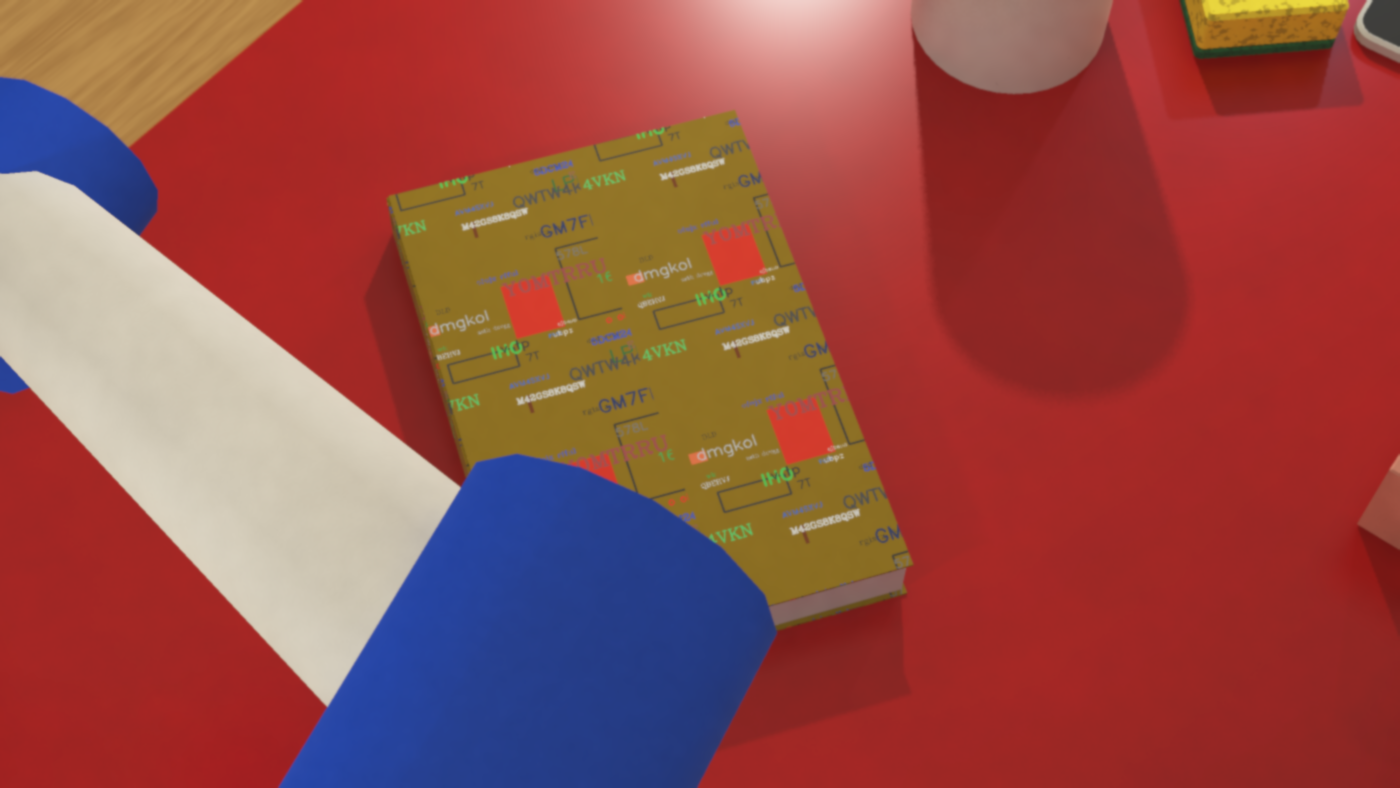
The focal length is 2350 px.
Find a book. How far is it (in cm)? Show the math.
Pixel: (655, 352)
Edge pixels: (458, 451), (825, 342)
Apparent span = √((825 - 458)² + (451 - 342)²) = 383 px
Actual span ≈ 14.6 cm
Distance = focal length × actual span / apparent span = 2350 × 14.6 / 383 = 89.6 cm
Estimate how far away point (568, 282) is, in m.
0.913
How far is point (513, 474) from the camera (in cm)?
39.4
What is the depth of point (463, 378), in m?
0.892
